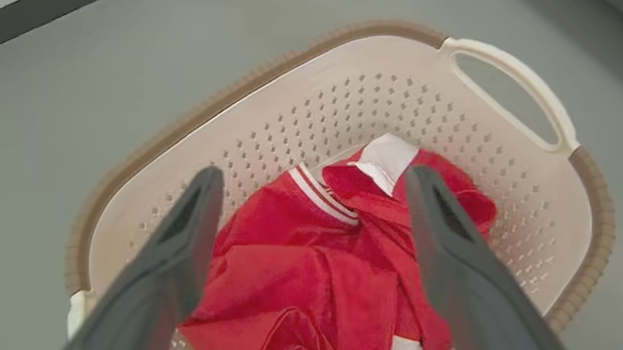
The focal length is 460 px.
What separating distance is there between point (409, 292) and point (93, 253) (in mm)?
201

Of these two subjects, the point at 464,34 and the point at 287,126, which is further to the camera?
the point at 464,34

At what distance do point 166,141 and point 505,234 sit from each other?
24.9cm

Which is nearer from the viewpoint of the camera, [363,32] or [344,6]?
[363,32]

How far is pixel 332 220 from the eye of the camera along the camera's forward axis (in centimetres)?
35.1

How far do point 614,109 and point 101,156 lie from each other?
1.651 ft

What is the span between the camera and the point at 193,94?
452mm

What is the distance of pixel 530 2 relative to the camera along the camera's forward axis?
51.4 centimetres

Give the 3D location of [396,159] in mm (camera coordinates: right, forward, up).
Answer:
(69, 367, 12)

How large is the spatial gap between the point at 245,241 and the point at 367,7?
31.2 cm

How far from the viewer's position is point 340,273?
307mm

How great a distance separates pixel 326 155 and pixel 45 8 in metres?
0.338

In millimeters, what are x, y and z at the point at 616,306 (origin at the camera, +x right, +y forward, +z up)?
(256, 377, -110)

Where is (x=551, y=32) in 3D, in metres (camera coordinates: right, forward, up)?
(0.264, 0.496, 0.156)

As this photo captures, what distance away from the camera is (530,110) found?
17.78 inches

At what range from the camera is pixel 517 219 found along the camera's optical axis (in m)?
0.327

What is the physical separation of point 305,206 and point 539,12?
0.367 meters

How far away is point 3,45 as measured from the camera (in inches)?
18.40

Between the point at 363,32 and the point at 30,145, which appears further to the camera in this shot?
the point at 30,145

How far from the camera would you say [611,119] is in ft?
1.479

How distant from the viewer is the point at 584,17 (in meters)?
0.503
